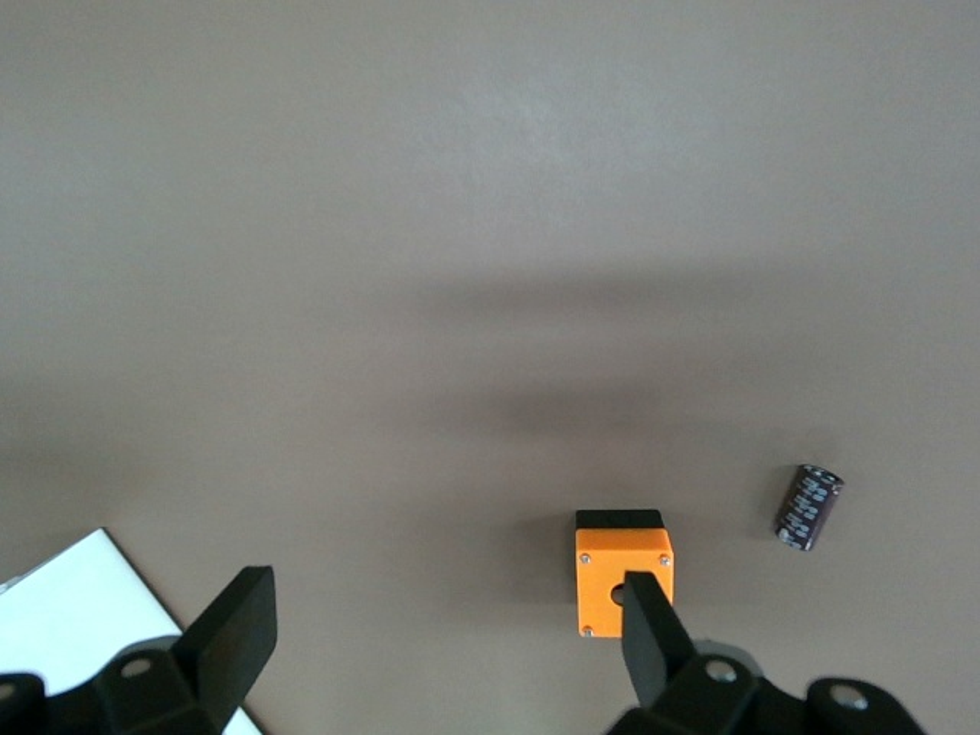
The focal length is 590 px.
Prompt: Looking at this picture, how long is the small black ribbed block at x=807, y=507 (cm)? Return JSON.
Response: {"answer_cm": 7}

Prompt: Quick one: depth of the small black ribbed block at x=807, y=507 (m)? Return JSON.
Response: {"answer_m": 0.45}

